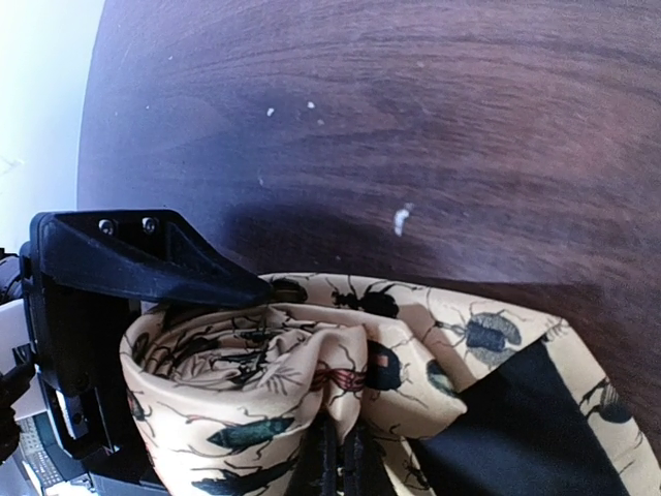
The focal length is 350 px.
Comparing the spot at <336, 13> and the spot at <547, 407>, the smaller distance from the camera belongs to the spot at <547, 407>.
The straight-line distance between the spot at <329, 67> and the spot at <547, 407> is 11 cm.
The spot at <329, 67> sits 10 cm from the camera.
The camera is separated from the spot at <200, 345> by 9 cm.
